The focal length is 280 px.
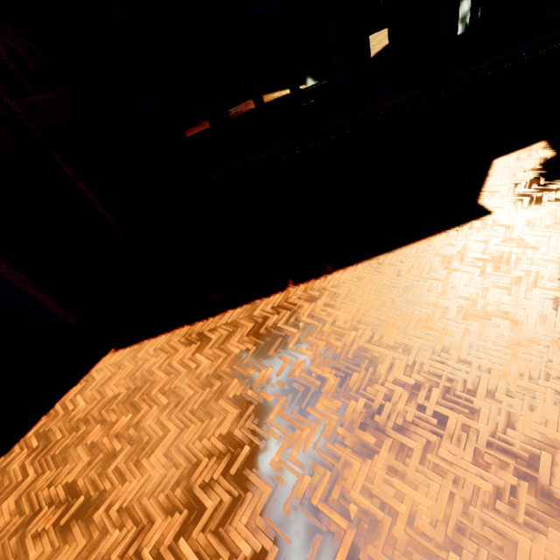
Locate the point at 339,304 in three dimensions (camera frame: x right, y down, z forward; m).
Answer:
(1.03, 0.41, 4.79)

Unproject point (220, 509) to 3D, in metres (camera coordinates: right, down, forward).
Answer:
(-0.70, 2.68, 3.26)

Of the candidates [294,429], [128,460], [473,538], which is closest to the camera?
[473,538]

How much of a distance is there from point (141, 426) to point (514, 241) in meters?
6.63

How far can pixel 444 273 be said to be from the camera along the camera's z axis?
454 centimetres

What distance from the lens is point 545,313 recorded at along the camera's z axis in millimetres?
3602

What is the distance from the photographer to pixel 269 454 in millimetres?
3504

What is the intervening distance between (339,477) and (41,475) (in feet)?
15.2

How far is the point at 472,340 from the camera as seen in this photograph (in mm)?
3660

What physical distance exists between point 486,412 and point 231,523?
3084 mm

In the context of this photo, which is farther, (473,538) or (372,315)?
(372,315)

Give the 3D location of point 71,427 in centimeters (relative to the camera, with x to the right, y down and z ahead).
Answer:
(-360, 254, 483)

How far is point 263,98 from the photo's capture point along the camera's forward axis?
11.2m

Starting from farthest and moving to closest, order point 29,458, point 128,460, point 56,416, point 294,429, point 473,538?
point 56,416 → point 29,458 → point 128,460 → point 294,429 → point 473,538

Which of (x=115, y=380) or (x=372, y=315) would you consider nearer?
(x=372, y=315)

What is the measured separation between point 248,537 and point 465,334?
356 centimetres

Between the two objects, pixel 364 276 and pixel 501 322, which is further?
pixel 364 276

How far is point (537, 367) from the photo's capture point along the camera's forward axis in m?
3.22

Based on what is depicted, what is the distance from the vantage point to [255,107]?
11.4 metres

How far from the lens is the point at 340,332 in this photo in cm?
440

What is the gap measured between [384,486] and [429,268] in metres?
3.27

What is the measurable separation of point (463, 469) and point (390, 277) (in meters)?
2.80

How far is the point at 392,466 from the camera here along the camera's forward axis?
9.91ft
